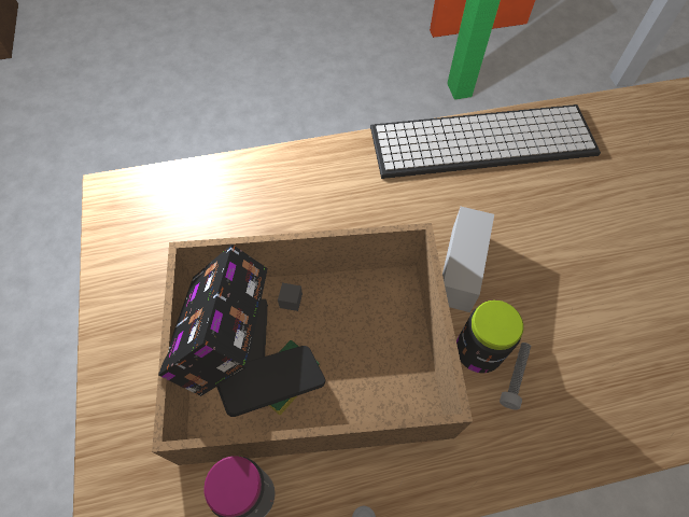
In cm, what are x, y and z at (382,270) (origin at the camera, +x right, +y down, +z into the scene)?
(6.6, 2.1, 89.1)

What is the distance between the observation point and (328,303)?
860 mm

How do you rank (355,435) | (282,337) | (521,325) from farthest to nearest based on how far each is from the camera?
(282,337) → (521,325) → (355,435)

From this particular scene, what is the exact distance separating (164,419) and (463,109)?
1.980 meters

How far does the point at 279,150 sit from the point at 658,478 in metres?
1.476

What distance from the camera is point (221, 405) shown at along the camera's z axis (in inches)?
30.62

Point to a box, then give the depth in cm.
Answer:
[215,323], 65.4 cm

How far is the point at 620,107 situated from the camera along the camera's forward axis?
3.564 ft

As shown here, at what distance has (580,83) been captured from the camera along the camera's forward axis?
7.735ft

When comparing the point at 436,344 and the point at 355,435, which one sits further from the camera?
the point at 436,344

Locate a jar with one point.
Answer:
(489, 336)

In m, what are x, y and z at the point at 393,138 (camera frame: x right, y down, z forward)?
(0.097, -0.236, 1.020)

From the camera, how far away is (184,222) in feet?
3.081

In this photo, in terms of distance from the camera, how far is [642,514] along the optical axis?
4.930 feet

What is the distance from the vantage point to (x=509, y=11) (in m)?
2.463

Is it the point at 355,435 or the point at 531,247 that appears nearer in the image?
the point at 355,435

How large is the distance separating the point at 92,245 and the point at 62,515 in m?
1.022

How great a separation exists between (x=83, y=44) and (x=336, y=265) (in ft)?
7.397

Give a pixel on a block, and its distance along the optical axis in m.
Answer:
(466, 257), 0.829 m

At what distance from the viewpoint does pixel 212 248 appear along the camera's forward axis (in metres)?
0.784
